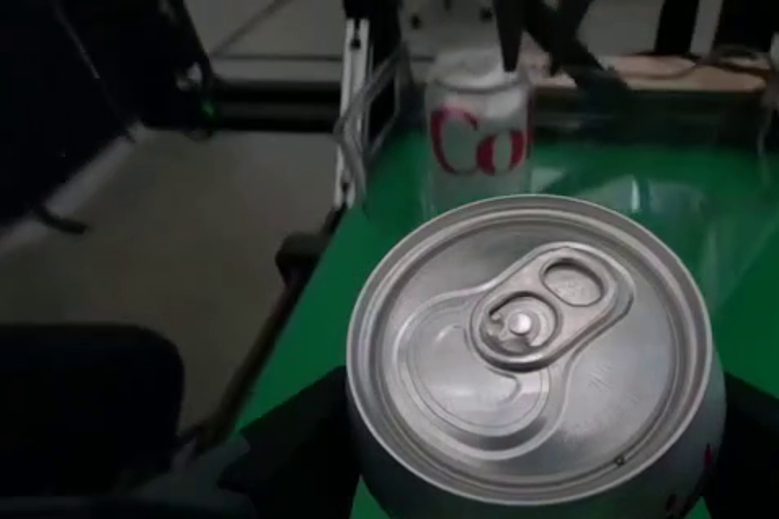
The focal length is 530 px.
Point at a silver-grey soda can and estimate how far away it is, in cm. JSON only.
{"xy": [539, 397], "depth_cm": 7.4}
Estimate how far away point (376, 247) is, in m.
0.403
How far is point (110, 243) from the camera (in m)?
1.780
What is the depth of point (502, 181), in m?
0.328
